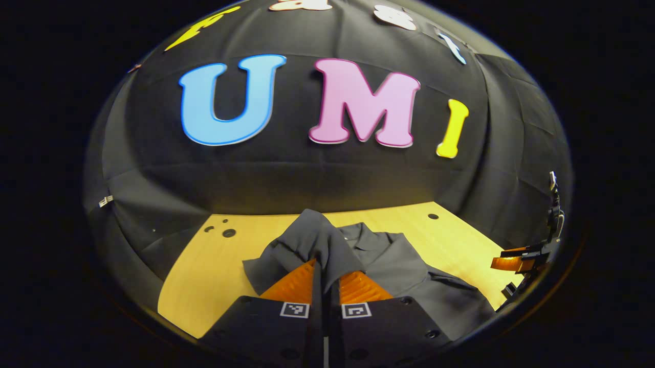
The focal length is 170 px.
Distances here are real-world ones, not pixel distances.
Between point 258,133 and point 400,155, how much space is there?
46.6 centimetres

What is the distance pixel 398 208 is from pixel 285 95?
673 millimetres

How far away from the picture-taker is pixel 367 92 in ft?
1.30

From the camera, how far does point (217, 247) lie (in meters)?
0.41

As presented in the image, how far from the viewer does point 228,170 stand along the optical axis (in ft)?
1.53

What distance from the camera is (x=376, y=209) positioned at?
682 millimetres

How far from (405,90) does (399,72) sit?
8.1 centimetres

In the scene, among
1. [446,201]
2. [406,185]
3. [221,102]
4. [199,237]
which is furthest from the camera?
[446,201]

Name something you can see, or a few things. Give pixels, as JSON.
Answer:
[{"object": "sleeve", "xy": [307, 240]}]

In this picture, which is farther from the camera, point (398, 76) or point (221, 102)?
point (398, 76)

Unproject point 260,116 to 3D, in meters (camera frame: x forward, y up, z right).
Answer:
(0.387, 0.220, -0.181)

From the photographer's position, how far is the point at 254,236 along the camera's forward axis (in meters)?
0.50

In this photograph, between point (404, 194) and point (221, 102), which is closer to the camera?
point (221, 102)

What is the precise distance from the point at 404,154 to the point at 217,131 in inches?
24.07

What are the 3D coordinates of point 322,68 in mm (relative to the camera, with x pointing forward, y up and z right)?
(345, 380, -11)

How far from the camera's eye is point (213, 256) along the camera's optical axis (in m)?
0.36

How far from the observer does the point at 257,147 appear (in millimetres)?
438

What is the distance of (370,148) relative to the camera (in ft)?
1.64
